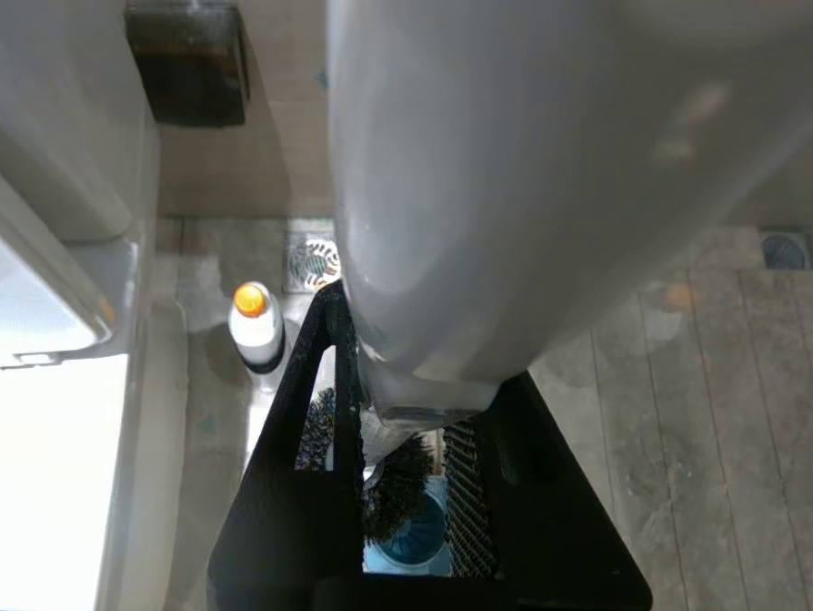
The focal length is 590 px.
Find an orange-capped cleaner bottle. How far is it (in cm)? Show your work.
Position in the image: (255, 329)
Edge pixels: (229, 330), (284, 325)
Span in pixels = √((284 − 229)² + (330 − 325)²) = 55 px
Real span ≈ 5.9 cm
Depth = focal length × real span ÷ span in pixels = 590 × 5.9 ÷ 55 = 63.3 cm
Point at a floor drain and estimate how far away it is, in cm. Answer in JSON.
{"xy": [314, 262], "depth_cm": 91.9}
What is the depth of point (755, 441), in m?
0.82
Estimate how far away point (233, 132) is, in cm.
73.0
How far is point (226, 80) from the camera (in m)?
0.57
